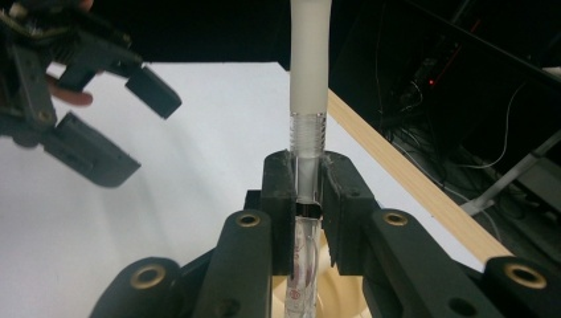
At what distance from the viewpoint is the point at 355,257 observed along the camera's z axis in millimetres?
76

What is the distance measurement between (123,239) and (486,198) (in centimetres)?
162.9

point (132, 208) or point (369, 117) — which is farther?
point (369, 117)

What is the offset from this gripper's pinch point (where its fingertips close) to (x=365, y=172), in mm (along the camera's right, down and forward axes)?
(111, 14, 290)

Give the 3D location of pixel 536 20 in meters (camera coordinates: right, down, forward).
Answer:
(1.113, -0.597, 1.242)

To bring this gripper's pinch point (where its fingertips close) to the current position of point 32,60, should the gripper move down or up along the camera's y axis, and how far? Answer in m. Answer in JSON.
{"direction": "up", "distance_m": 0.056}

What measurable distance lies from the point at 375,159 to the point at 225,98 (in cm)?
25.6

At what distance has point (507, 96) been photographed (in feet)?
4.07

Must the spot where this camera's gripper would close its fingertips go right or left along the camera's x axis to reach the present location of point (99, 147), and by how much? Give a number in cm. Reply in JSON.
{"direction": "left", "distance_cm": 9.9}

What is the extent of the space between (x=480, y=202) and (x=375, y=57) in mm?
882

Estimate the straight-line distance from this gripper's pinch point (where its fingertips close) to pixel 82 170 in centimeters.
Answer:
11.4

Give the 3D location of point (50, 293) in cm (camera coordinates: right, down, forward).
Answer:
(-15.9, 9.4, 19.8)

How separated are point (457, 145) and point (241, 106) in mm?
1387

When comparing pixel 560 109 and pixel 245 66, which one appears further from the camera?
pixel 560 109

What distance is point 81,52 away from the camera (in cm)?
18.6

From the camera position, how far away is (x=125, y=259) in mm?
229

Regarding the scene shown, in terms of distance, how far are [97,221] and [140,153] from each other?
9.2 centimetres

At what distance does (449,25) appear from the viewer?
930 millimetres

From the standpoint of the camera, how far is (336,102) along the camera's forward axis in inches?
22.71

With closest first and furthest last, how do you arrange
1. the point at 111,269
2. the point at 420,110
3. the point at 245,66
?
the point at 111,269
the point at 245,66
the point at 420,110

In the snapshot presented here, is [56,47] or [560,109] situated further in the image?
[560,109]

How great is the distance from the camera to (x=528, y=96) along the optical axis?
1281mm

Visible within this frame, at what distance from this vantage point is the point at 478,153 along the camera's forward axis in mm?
1611

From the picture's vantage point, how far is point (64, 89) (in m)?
0.20

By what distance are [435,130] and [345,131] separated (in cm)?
137.0

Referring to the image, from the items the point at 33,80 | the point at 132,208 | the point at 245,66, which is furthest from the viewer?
the point at 245,66

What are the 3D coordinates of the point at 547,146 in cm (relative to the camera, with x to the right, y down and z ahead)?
(111.3, -5.0, 119.0)
